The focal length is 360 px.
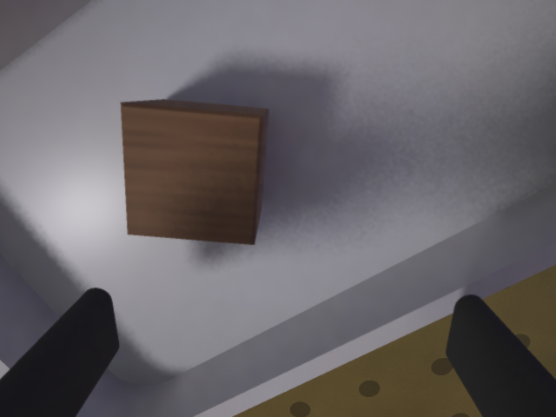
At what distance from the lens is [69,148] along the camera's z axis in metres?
0.122

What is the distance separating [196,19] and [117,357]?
5.20 inches

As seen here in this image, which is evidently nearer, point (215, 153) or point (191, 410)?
point (215, 153)

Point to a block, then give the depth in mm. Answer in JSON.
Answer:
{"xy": [194, 169], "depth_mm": 89}

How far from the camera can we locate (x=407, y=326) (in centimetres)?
11.0

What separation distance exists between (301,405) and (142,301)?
3.29 inches

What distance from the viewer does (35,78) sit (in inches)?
4.53

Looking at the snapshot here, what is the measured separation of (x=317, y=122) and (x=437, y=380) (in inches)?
4.79

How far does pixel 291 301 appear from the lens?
0.139 m

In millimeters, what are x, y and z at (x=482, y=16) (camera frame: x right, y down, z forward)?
(62, -58, 107)

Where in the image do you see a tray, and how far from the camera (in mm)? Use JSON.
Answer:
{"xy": [358, 176], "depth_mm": 123}

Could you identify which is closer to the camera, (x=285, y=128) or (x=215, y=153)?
(x=215, y=153)

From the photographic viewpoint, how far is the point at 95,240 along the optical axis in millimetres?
132

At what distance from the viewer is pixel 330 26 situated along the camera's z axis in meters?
0.109

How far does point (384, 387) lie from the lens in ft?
0.510

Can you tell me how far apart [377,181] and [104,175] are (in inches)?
3.72

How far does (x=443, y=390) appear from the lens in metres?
0.155

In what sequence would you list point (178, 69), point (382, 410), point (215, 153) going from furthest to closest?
point (382, 410) > point (178, 69) > point (215, 153)

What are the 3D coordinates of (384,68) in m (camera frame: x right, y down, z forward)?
(0.034, -0.044, 0.112)
